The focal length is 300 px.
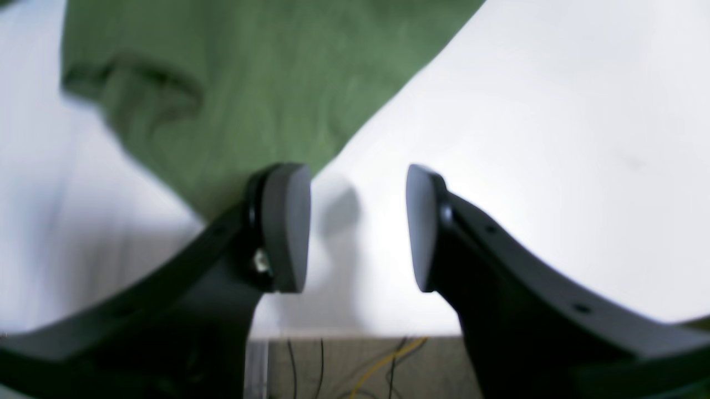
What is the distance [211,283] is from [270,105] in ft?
0.35

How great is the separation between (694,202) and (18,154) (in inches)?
14.00

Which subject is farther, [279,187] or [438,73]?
[438,73]

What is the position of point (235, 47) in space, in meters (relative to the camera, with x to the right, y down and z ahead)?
(-0.061, -0.076, 0.152)

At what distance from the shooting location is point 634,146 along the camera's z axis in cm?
17.1

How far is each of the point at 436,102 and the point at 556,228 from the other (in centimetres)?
9.3

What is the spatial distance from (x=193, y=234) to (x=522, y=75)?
19.1 centimetres

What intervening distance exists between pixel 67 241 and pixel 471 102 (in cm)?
20.9

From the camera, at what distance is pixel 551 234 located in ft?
0.53

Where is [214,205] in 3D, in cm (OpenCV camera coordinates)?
(-6.6, 0.3, 14.3)

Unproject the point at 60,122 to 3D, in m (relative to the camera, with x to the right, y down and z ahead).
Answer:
(-0.141, -0.037, 0.143)

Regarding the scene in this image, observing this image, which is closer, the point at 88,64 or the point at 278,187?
the point at 278,187

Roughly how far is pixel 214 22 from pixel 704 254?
0.970 ft

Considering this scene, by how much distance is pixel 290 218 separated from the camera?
0.295ft

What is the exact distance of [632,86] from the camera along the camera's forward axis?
0.17 m

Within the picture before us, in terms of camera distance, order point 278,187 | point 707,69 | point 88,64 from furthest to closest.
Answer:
point 707,69
point 88,64
point 278,187

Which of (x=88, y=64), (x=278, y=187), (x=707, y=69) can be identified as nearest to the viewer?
(x=278, y=187)

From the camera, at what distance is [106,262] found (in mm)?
139

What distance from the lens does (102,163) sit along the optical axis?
143mm

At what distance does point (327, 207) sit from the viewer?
5.96 inches

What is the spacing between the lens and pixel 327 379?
81.9 cm

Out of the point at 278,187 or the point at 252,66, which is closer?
the point at 278,187

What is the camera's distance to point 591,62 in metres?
0.17
